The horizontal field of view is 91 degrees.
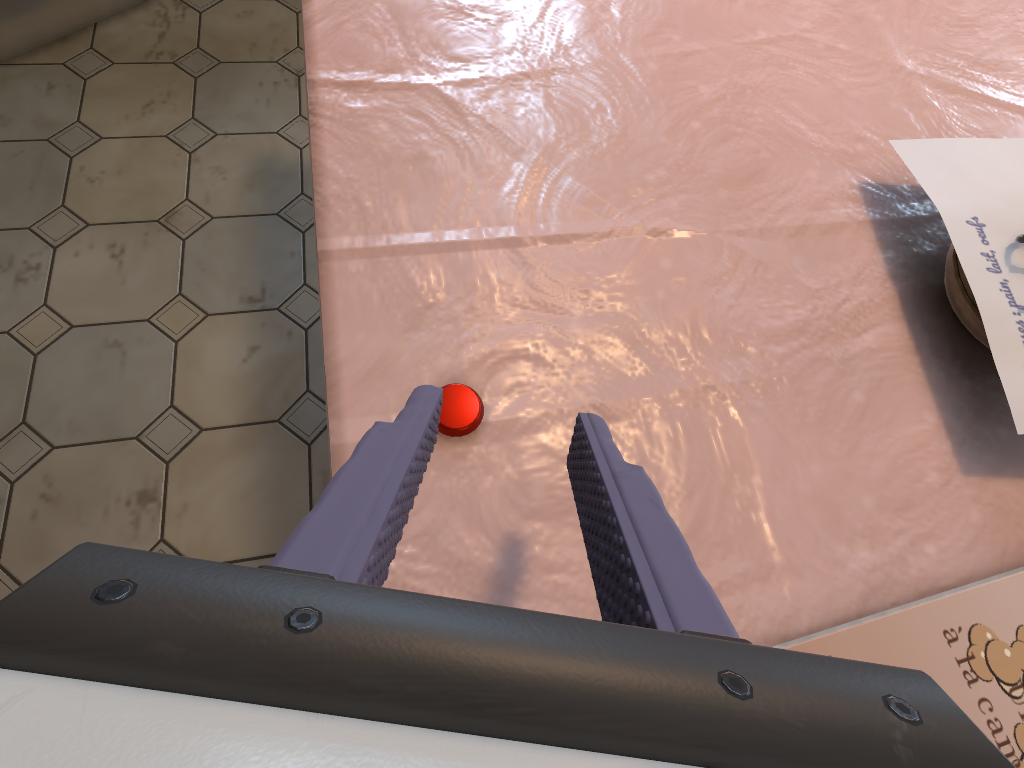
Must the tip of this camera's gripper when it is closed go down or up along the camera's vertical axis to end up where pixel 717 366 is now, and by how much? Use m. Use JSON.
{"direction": "up", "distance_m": 0.028}

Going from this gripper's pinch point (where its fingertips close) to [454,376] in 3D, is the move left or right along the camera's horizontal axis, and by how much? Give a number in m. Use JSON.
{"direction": "left", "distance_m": 0.031}

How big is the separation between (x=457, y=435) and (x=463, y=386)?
28 millimetres

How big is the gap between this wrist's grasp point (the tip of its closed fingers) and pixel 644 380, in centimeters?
13.2

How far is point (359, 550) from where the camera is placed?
98 mm

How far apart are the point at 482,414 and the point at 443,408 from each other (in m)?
0.022

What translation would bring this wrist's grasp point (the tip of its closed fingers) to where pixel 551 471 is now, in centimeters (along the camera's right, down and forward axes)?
(2.4, 3.1, 7.3)

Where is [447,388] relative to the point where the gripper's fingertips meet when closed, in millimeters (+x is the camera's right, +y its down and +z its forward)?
(-34, -15, 78)

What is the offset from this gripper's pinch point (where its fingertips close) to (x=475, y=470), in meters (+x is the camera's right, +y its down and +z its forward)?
(-0.018, 0.030, 0.069)

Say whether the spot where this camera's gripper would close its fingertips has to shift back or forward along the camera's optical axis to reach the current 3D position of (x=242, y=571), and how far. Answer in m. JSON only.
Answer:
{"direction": "back", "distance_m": 0.135}

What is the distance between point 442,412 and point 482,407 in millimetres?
23

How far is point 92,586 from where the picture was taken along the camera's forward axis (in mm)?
65

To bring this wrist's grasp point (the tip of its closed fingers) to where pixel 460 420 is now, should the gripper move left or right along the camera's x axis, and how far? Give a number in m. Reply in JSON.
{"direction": "left", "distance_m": 0.026}

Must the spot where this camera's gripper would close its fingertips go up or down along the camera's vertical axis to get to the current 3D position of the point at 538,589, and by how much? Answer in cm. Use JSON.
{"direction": "down", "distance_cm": 8.7}

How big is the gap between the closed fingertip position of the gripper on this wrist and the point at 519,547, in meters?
0.088

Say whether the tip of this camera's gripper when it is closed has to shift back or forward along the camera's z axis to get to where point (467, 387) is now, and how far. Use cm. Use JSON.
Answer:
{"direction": "forward", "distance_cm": 7.9}

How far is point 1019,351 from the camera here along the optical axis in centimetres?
29.6

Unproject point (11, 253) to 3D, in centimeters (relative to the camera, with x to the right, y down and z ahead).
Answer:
(-109.3, -28.5, 110.5)

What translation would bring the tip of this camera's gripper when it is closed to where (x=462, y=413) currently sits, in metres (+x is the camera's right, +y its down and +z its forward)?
(-0.025, -0.001, 0.073)

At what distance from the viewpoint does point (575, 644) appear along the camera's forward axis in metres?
0.071
